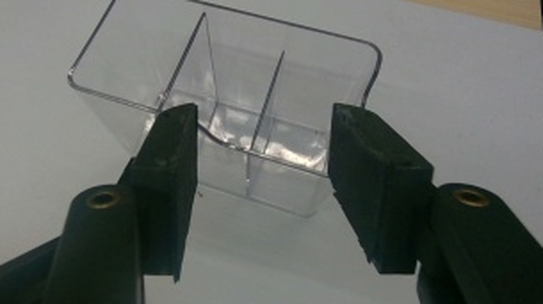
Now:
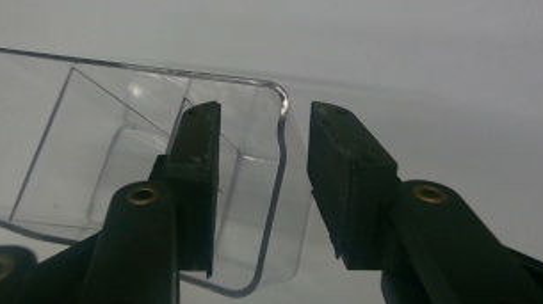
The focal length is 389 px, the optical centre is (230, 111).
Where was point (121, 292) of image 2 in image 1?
on the gripper
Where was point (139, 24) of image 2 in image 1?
out of view
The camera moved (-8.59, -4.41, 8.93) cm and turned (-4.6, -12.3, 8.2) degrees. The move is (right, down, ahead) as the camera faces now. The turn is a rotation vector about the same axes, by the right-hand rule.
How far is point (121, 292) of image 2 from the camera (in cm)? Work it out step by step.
Match in image 1: it moves with the camera, so can't triangulate
Estimated depth ≈ 5.3 cm
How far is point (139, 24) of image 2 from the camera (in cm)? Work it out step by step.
Match in image 1: out of view, so can't triangulate
Estimated depth ≈ 27.3 cm
